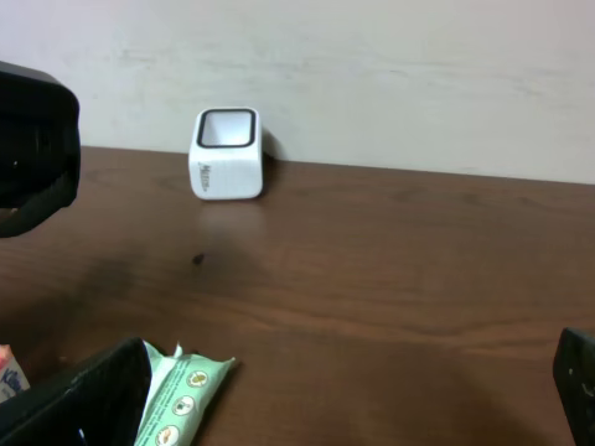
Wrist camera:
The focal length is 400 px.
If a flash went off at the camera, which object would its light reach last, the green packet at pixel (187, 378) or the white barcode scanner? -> The white barcode scanner.
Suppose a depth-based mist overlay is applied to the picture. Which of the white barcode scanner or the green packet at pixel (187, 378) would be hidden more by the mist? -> The white barcode scanner.
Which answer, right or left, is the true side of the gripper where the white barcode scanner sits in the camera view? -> Left.
